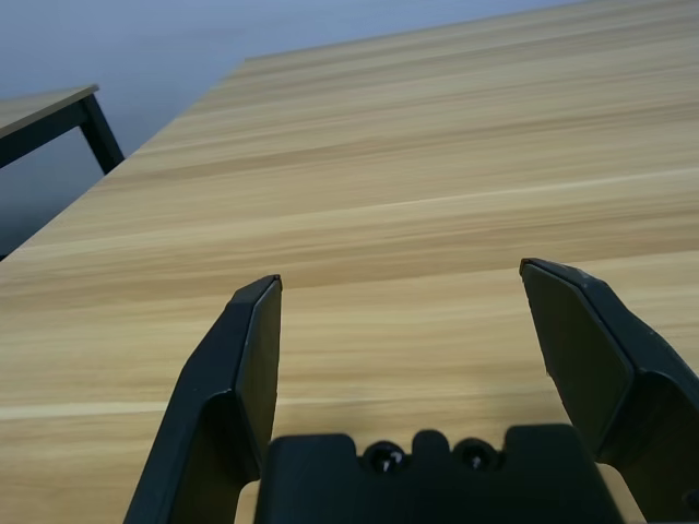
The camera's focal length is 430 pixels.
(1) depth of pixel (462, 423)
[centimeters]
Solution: 13.7
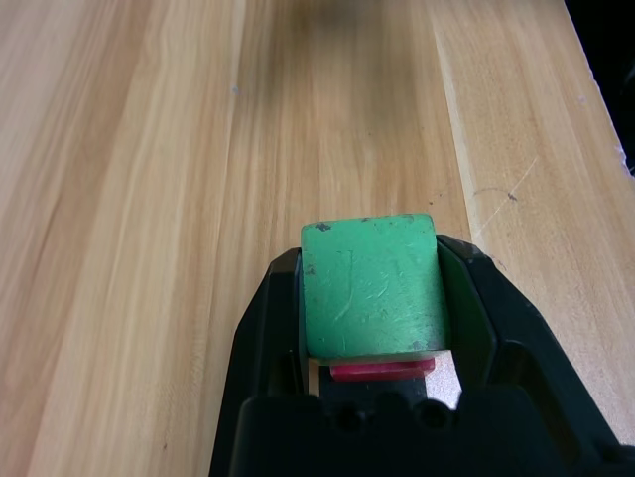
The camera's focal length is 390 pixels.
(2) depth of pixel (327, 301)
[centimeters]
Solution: 11.9
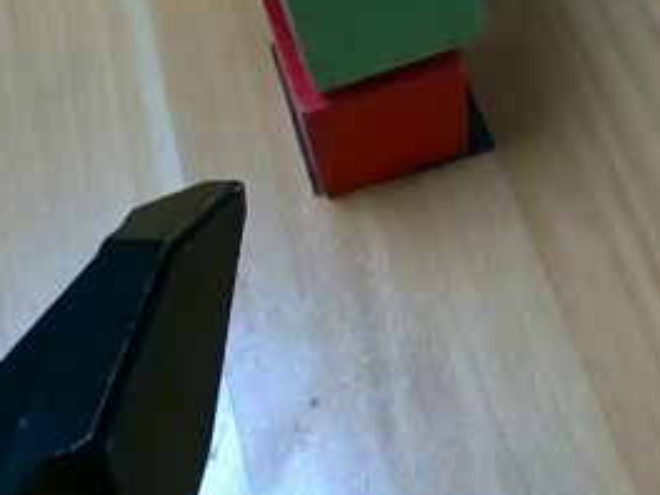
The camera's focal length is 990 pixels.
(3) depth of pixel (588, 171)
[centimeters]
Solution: 24.3
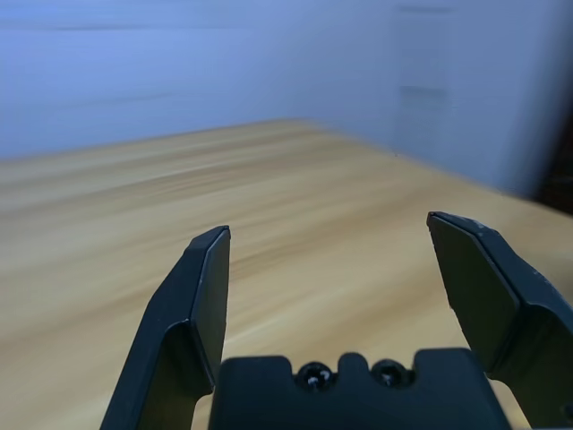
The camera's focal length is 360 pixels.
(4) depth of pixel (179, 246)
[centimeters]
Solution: 48.9
